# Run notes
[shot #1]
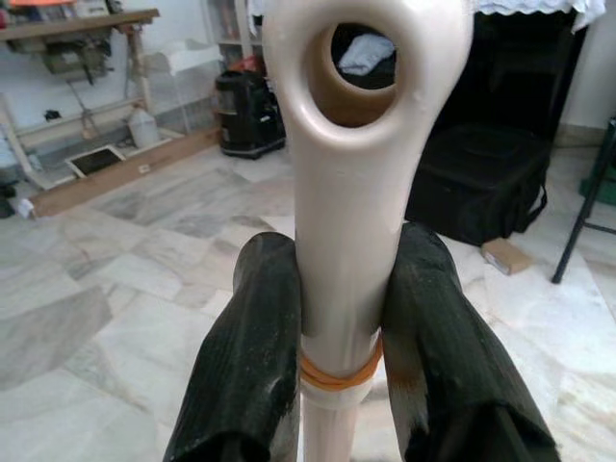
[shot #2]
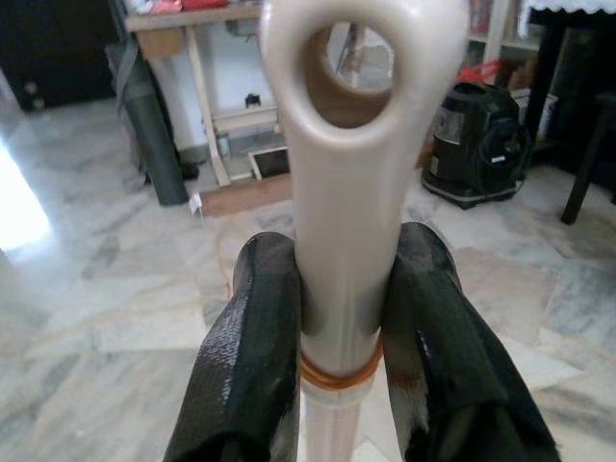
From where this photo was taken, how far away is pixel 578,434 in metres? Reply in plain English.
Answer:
It's about 0.778 metres away.
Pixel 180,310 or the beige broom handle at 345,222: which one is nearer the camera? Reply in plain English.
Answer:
The beige broom handle at 345,222.
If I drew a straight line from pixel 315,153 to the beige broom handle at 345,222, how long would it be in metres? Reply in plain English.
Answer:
My estimate is 0.014 metres.
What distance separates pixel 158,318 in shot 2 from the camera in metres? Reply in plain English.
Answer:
Pixel 158,318 in shot 2 sits about 1.093 metres away.
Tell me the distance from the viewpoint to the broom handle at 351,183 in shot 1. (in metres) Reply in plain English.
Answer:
Roughly 0.063 metres.
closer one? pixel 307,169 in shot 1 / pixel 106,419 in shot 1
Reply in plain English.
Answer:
Pixel 307,169 in shot 1, I think.
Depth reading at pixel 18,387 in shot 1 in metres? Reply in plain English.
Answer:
Roughly 0.979 metres from the viewpoint.
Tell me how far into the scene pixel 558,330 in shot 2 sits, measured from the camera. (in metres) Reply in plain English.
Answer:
0.959 metres from the camera.
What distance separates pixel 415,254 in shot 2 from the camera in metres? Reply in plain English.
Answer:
It's roughly 0.080 metres from the lens.
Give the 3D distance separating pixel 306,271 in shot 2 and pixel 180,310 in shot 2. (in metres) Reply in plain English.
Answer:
Somewhere around 1.119 metres.
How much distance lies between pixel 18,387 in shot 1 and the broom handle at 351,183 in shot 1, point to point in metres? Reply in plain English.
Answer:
Straight line: 1.239 metres.
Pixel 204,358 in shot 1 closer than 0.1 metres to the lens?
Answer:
Yes.
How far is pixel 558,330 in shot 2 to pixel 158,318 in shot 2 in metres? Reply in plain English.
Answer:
approx 1.042 metres
